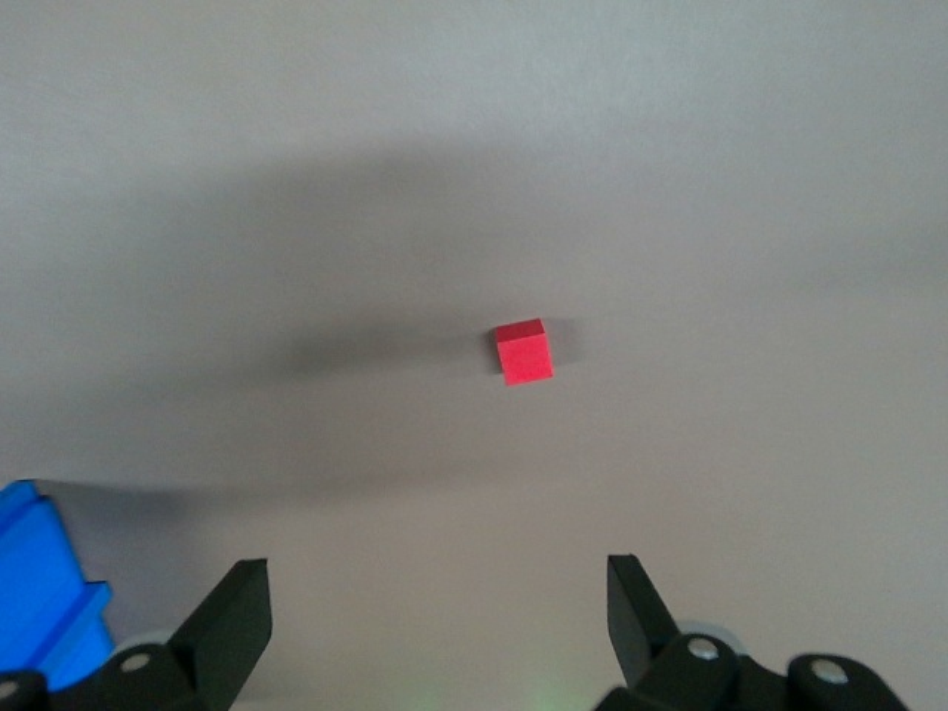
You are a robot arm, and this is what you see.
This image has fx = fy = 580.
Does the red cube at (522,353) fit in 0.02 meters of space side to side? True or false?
False.
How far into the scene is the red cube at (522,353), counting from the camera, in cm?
41.0
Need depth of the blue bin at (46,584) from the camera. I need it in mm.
480
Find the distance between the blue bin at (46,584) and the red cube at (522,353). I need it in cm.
44.7
